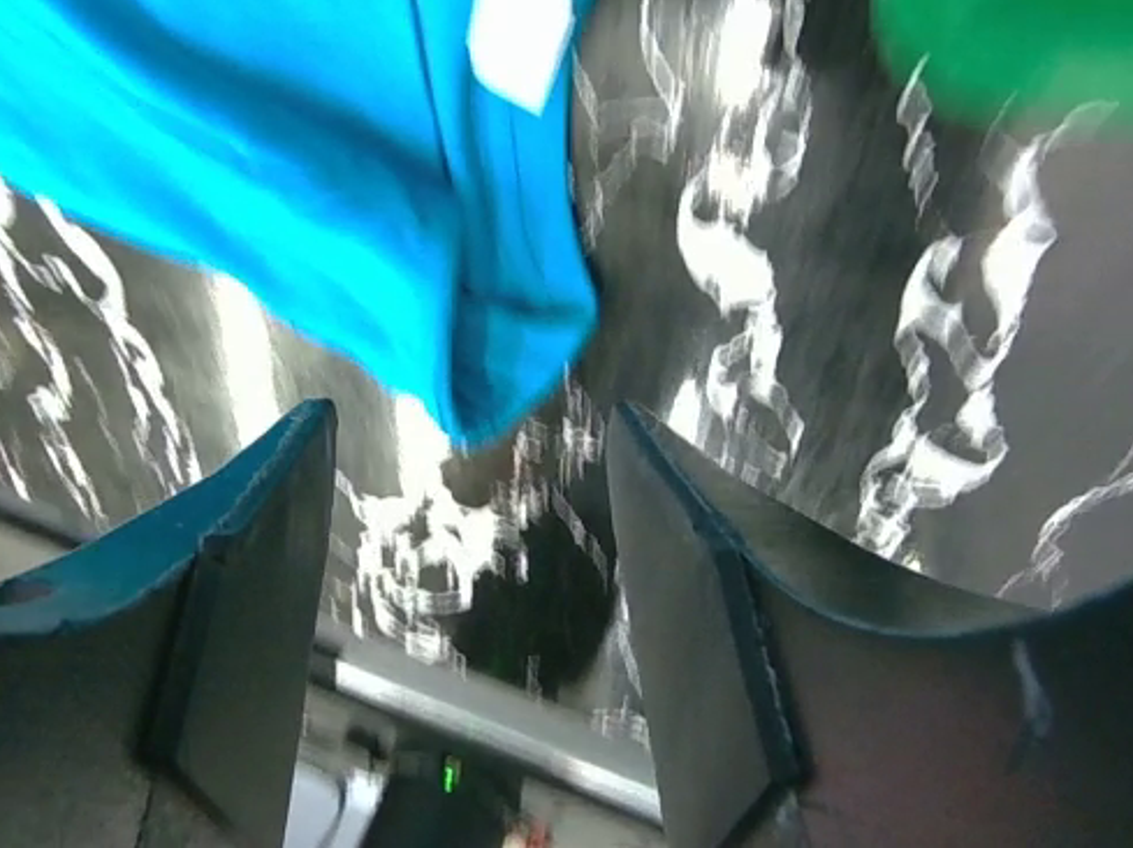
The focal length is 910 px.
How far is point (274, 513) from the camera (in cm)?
10.4
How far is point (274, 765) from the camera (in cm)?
10.5
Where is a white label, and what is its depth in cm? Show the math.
Location: (520, 31)
Edge pixels: (472, 13), (567, 44)
Size in pixels = √((567 - 472)² + (44 - 13)²) = 100 px
Real size ≈ 2.3 cm
Distance = focal length × real size / size in pixels = 910 × 2.3 / 100 = 20.9 cm
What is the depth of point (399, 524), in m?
0.345
